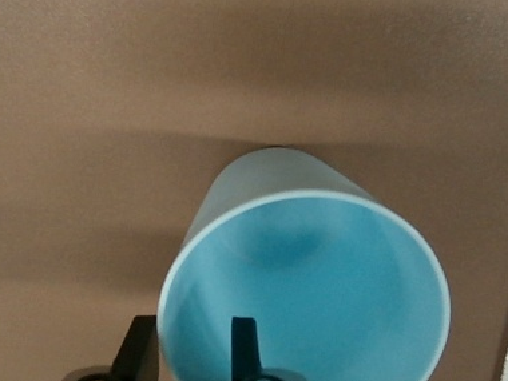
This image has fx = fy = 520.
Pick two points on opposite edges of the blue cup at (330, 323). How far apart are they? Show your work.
Actual span ≈ 7.6 cm
Edges: (182, 246), (429, 375)
Span in the image = √((429 − 182)² + (375 − 246)²) = 279 px
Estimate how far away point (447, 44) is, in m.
0.195
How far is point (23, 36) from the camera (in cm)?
19.3
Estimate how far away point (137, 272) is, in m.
0.221
